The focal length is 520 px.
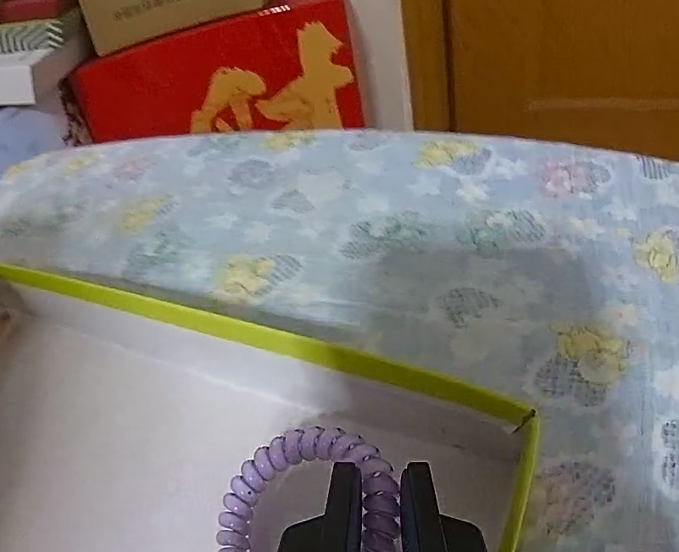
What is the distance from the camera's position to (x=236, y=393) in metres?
0.170

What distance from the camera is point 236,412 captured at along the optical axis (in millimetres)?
165

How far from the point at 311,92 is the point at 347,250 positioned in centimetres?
55.2

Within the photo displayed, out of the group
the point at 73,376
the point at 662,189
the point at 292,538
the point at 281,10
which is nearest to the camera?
the point at 292,538

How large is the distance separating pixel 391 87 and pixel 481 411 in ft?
2.715

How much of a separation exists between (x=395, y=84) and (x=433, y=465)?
2.697ft

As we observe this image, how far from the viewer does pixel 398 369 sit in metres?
0.132

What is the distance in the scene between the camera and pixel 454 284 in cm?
19.1

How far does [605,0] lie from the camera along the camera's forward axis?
2.270 ft

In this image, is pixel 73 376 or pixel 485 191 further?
pixel 485 191

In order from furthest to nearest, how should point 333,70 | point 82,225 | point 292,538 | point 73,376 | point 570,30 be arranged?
point 570,30 > point 333,70 > point 82,225 > point 73,376 > point 292,538

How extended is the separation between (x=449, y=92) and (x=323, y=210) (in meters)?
0.713

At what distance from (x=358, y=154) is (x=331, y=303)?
10.1cm

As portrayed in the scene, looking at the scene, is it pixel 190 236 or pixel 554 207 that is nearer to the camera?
pixel 554 207

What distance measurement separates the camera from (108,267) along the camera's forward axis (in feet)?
0.782

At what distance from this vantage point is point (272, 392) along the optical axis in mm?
163

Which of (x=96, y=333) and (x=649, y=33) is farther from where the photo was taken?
(x=649, y=33)

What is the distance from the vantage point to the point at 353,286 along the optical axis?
0.199 m

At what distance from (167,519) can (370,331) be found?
0.094 m

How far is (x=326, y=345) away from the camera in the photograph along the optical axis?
14.0 cm

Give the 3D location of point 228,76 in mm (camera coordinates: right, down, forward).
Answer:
(-154, -277, 672)

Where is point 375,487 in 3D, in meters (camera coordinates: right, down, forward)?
(0.008, 0.049, 0.115)

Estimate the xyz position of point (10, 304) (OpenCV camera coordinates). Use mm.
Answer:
(-164, 9, 222)
